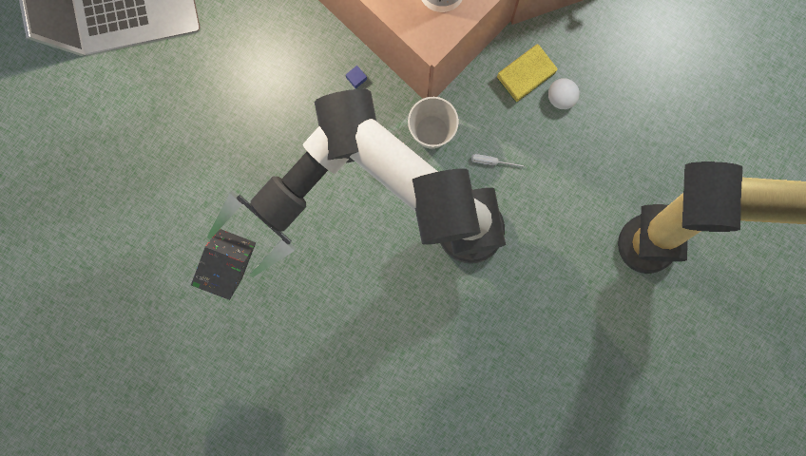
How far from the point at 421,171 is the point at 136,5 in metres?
0.772

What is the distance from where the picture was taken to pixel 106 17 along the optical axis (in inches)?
114.77

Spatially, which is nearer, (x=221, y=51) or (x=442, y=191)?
(x=442, y=191)

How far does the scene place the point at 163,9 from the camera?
2918 mm

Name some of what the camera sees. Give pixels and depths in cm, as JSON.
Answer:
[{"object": "ball", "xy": [564, 93], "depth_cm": 285.8}, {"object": "sponge", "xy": [527, 72], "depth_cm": 288.3}]

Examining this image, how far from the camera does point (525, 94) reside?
9.474ft

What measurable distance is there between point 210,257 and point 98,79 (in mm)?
597

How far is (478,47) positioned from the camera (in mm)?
2846

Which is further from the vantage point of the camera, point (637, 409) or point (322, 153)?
point (637, 409)

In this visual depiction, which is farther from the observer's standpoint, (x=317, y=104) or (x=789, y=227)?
(x=789, y=227)

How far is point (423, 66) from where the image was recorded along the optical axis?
8.676 ft

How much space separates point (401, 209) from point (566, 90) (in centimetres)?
36.7

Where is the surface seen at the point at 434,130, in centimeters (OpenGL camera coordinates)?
(5.8, 17.8, -290.2)

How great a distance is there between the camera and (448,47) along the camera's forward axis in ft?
8.540

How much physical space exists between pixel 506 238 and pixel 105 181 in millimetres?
739

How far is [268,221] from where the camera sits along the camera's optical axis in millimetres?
2527

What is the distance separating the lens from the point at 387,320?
2.867 meters

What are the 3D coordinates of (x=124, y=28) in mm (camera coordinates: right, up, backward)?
(-511, 366, -2914)
